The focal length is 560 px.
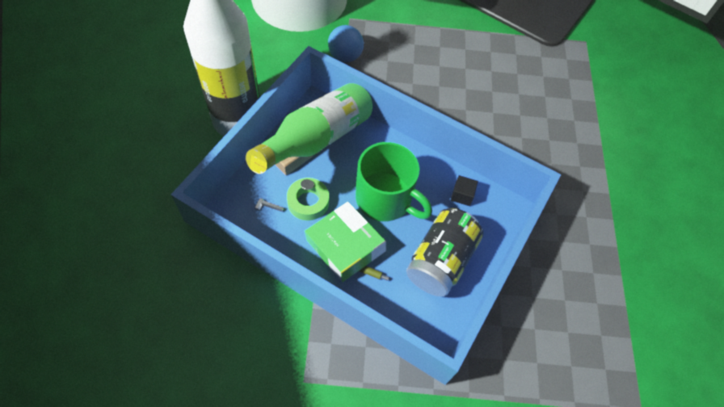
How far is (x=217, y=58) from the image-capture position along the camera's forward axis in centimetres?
68.2

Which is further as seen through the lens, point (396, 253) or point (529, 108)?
point (529, 108)

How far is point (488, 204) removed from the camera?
0.80 meters

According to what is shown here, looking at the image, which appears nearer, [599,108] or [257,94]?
[257,94]

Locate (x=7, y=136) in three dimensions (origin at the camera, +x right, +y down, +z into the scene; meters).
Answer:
(-0.511, -0.097, 0.811)

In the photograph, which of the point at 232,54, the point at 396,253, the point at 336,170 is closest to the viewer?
the point at 232,54

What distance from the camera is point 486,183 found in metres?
0.81

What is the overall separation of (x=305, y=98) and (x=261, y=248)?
29.7 cm

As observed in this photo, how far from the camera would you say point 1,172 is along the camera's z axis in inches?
30.81

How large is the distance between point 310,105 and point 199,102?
0.732ft

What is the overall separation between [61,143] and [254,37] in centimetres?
33.7

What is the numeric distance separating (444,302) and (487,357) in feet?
0.28

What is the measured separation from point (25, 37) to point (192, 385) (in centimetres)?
63.5

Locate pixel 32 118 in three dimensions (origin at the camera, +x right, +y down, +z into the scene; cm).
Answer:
(-48.4, -12.5, 82.8)

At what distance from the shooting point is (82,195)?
30.41 inches

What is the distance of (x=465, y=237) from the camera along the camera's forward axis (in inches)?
27.58

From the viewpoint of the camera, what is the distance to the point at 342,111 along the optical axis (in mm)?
750

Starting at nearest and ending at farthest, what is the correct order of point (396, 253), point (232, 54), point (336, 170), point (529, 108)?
point (232, 54)
point (396, 253)
point (336, 170)
point (529, 108)

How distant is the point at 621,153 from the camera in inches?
33.59

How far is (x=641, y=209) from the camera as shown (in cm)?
80.8

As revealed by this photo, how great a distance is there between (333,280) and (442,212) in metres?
0.17

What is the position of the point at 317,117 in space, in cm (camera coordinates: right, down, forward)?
(-5.7, -10.9, 71.1)
